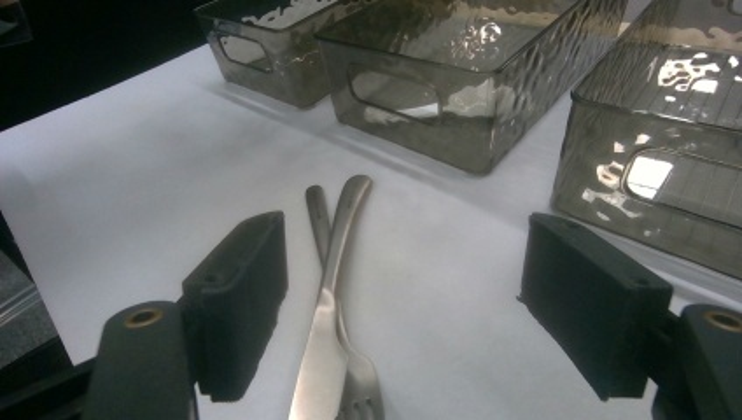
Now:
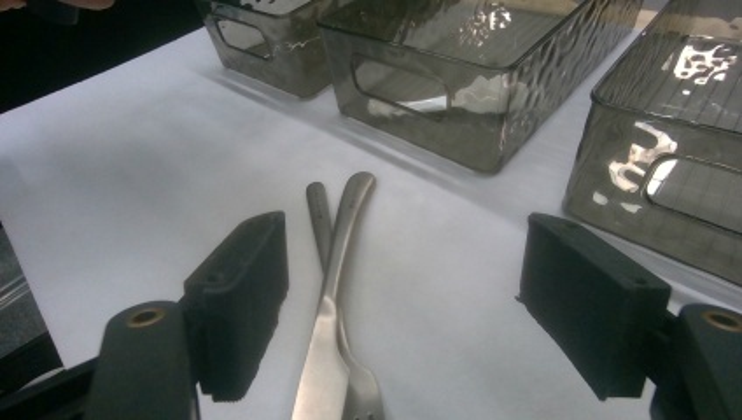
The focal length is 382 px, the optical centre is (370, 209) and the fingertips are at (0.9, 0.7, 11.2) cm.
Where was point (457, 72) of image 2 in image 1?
[447, 78]
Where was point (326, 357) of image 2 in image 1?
[325, 344]
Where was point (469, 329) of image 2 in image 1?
[465, 321]
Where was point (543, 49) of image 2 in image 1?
[527, 55]
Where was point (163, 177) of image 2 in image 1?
[166, 185]
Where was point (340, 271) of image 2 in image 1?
[338, 267]
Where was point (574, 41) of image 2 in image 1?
[558, 48]
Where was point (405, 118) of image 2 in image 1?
[400, 124]
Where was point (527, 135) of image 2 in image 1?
[516, 138]
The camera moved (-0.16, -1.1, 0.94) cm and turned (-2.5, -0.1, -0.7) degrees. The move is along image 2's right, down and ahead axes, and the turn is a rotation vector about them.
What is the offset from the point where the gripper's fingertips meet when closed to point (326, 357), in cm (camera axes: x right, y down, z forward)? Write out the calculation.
Match in image 1: (325, 344)
Lens distortion: small
Corrected for the turn = (325, 344) rotated by (2.5, 0.1, 0.7) degrees = (325, 325)
Disparity in y = 325 - 357 = -32 px
Pixels from centre = 325 - 209 = 116 px
Depth = (focal length * move down - pixels from centre * move ahead) / disparity = (382 * (-1.1) - 116 * 0.94) / (-32) = (-420.2 - 109.04) / (-32) = -529.24 / (-32) = 16.5 cm
Right of the camera = (x - centre x) * depth / focal length = (326 - 370) * 16.5 / 382 = -1.9 cm
Down from the camera = (y - centre y) * depth / focal length = (357 - 209) * 16.5 / 382 = 6.4 cm
Offset = (right, down, depth) - fingertips = (-1.9, 6.4, 16.5) - (0.9, 0.7, 11.2) = (-2.8, 5.7, 5.3) cm
Would closing now pinch that exact spot? no
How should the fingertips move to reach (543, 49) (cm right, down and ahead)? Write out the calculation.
Match in image 1: (527, 55)
Lens distortion: small, but the parallax is too slight for a reliable depth
Depth ~ 21.6 cm
Right of the camera = (x - centre x) * depth / focal length = (543 - 370) * 21.6 / 382 = 9.8 cm
Down from the camera = (y - centre y) * depth / focal length = (49 - 209) * 21.6 / 382 = -9.0 cm
Offset = (right, down, depth) - fingertips = (9.8, -9.0, 21.6) - (0.9, 0.7, 11.2) = (8.9, -9.7, 10.4) cm
Would closing now pinch that exact spot? no
